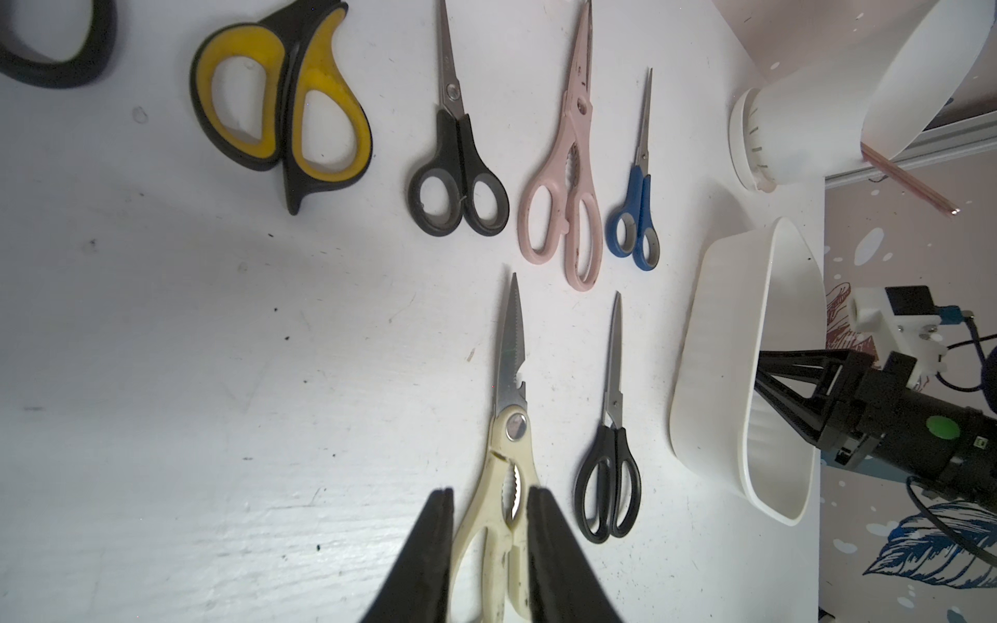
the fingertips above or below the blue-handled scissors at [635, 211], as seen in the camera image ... below
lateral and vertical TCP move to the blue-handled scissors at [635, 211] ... 5 in to the right; 1 in up
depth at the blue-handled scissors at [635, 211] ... 11 in
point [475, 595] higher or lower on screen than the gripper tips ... lower
